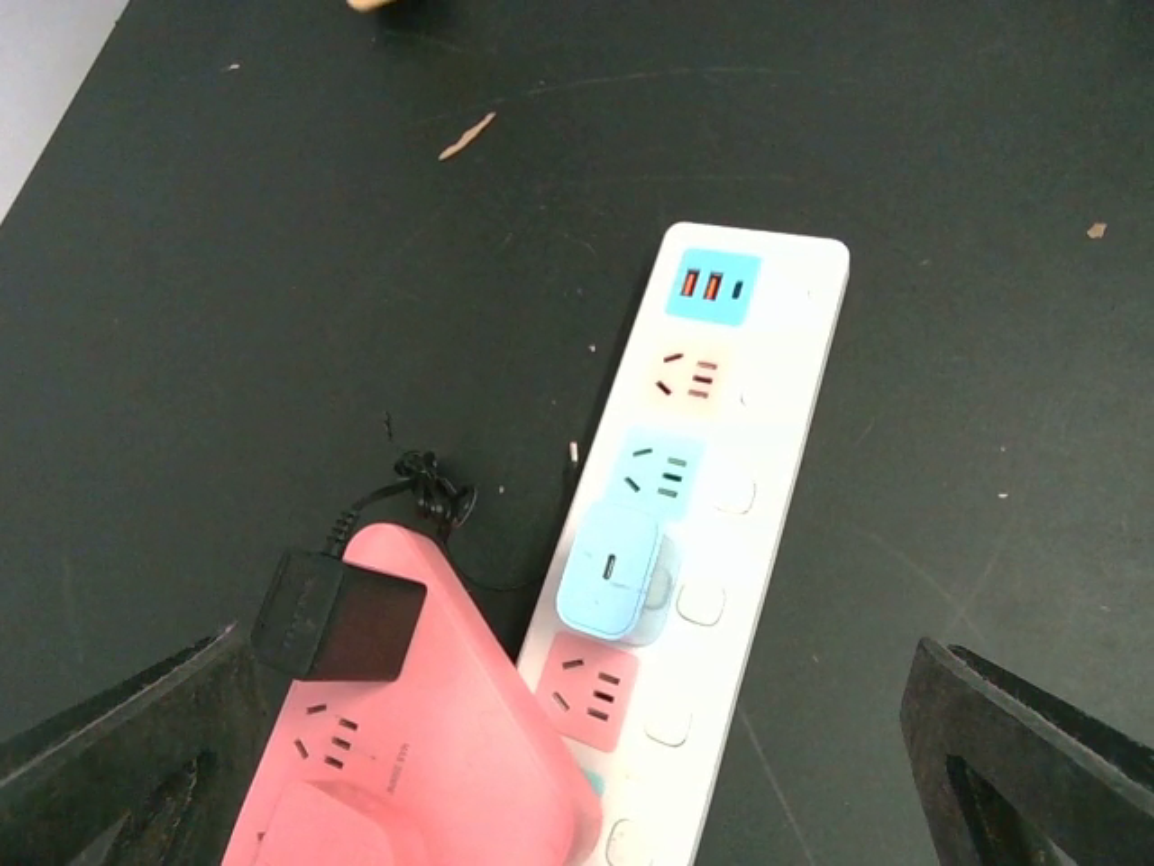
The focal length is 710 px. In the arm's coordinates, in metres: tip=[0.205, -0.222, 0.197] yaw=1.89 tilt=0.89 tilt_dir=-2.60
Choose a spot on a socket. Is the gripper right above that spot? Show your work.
Socket: pixel (586, 681)
Spot straight below the gripper: (710, 721)
Error right in the picture: about -0.042 m
Error up in the picture: about 0.014 m
Picture right, in the arm's axes = (cos(yaw), sin(yaw)) = (cos(1.89), sin(1.89)) = (-0.314, 0.949)
Picture up, in the arm's axes = (-sin(yaw), cos(yaw)) = (-0.949, -0.314)
Move = error right * picture right + error up * picture up = -0.042 * (-0.314, 0.949) + 0.014 * (-0.949, -0.314) = (0.000, -0.044) m
New position = tip + move = (0.205, -0.222) + (0.000, -0.044) = (0.205, -0.266) m
Distance to move = sqrt(0.000^2 + (-0.044)^2) = 0.044 m
Lined up (within 0.02 m)? 0.044 >= 0.02, so no
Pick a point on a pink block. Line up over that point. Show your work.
Pink block: pixel (435, 767)
Spot straight below the gripper: (710, 721)
Error right in the picture: about -0.084 m
Error up in the picture: about -0.014 m
Picture right, in the arm's axes = (cos(yaw), sin(yaw)) = (cos(1.89), sin(1.89)) = (-0.314, 0.949)
Picture up, in the arm's axes = (-sin(yaw), cos(yaw)) = (-0.949, -0.314)
Move = error right * picture right + error up * picture up = -0.084 * (-0.314, 0.949) + (-0.014) * (-0.949, -0.314) = (0.040, -0.075) m
New position = tip + move = (0.205, -0.222) + (0.040, -0.075) = (0.245, -0.297) m
Distance to move = sqrt(0.040^2 + (-0.075)^2) = 0.085 m
Lined up already (within 0.02 m)? 0.085 >= 0.02, so no
